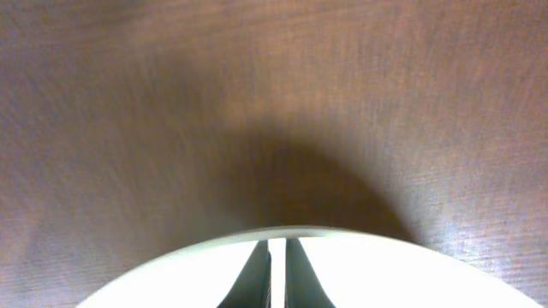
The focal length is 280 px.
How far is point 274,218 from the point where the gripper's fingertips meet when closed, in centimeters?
2.9

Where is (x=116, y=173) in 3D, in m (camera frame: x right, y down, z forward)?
(-0.070, 0.009, 0.125)

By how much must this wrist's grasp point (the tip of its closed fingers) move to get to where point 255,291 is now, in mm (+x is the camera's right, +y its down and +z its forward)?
(-3, -3, -31)

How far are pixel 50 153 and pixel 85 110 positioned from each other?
2.6 centimetres

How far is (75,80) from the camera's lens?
0.12m

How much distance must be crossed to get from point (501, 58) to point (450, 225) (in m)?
0.07

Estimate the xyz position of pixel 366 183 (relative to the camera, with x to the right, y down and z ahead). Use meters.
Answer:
(0.041, 0.013, 0.121)

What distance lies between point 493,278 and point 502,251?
0.040 ft

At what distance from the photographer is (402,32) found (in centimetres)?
11.8

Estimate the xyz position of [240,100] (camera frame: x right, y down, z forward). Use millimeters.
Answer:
(-14, -23, 122)

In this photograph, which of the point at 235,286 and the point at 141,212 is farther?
the point at 141,212

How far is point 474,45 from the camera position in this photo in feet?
0.38

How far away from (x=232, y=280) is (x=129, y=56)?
11.1 cm

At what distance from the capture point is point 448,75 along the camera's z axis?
118 millimetres

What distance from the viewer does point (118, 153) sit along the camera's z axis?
12.5 cm

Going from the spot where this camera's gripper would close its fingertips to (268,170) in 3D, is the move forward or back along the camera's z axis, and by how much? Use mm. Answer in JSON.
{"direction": "forward", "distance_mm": 27}

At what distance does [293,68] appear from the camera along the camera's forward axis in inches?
4.73

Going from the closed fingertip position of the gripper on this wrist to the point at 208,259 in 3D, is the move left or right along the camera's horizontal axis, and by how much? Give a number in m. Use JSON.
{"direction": "left", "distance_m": 0.028}

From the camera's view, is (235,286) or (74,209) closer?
(235,286)

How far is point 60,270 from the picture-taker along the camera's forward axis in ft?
0.42

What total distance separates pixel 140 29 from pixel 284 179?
0.300ft

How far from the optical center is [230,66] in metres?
0.12

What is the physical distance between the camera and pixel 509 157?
0.12 m

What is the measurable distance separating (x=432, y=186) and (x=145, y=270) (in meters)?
0.13

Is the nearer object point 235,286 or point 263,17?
point 235,286
